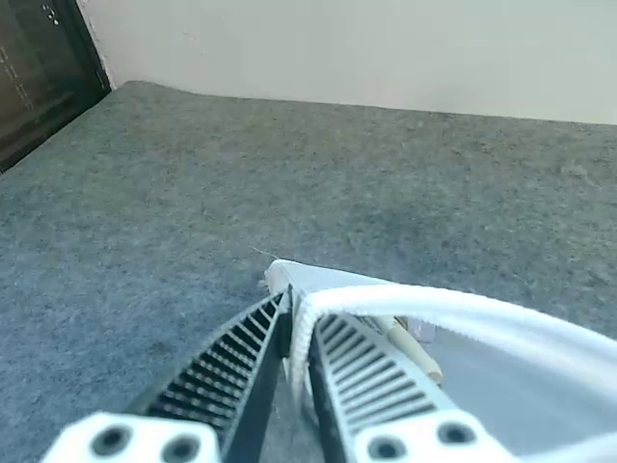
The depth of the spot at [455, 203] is 415 millimeters.
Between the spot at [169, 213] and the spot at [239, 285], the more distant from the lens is the spot at [169, 213].
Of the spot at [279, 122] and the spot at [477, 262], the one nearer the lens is the spot at [477, 262].
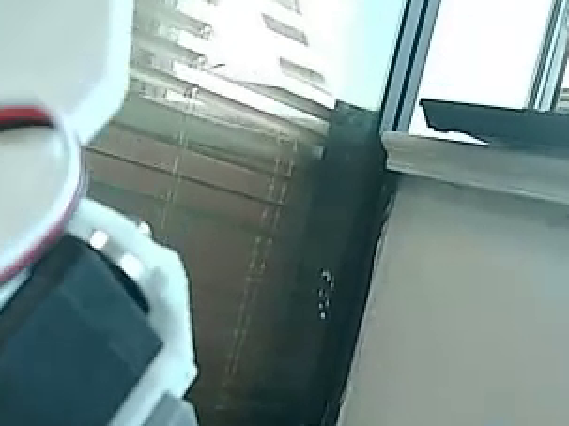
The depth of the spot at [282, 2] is 764 millimeters.
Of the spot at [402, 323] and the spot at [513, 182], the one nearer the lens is the spot at [513, 182].
